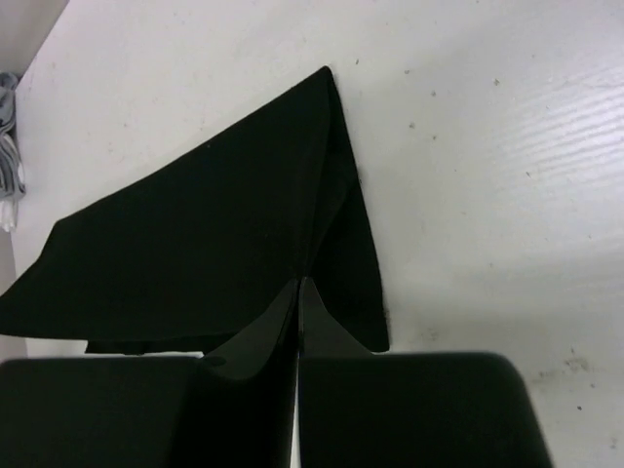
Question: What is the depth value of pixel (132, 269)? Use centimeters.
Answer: 35.9 cm.

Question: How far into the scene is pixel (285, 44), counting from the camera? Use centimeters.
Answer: 26.1 cm.

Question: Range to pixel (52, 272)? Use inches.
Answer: 16.6 in.

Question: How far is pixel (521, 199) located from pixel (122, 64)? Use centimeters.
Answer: 40.5 cm.

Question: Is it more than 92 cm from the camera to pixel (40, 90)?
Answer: No.

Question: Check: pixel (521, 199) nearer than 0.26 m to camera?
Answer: Yes.

